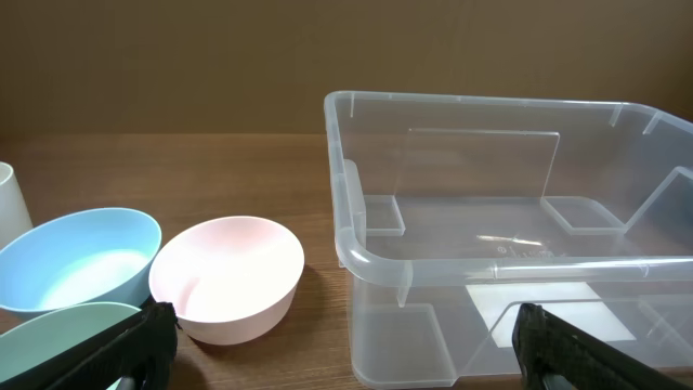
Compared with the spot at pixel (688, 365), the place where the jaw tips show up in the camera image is higher.
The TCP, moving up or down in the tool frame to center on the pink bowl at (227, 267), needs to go 5.3 in down.
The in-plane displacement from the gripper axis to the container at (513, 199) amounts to 8.6 in right and 5.4 in down.
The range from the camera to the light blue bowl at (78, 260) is 12.9 in.
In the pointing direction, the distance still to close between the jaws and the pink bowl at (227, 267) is 7.7 in.
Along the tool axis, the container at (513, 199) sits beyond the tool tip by 13.5 in.
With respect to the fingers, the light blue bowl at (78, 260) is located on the left.
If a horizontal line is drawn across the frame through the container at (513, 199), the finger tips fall below it.
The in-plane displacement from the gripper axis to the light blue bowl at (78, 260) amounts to 9.9 in left and 5.0 in down.
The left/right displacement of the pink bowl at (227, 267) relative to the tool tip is 4.4 in left.
